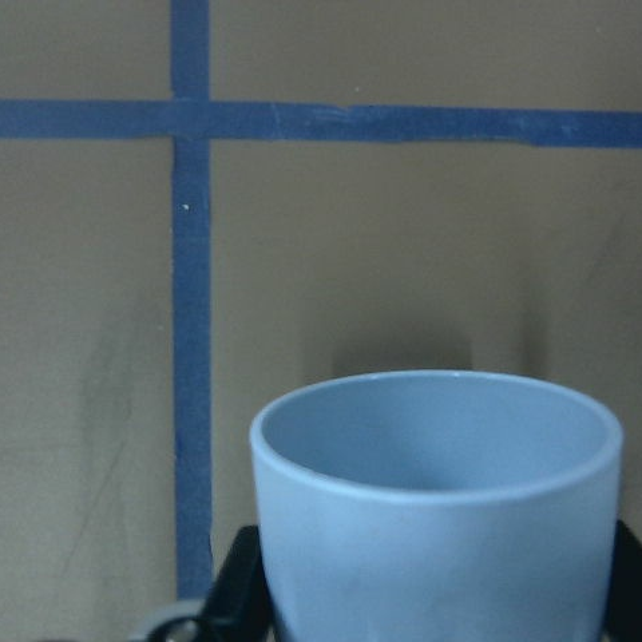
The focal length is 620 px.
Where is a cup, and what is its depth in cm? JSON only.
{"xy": [438, 504], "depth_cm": 9.6}
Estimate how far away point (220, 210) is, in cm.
16.7
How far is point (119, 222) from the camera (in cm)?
16.5
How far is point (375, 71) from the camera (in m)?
0.166
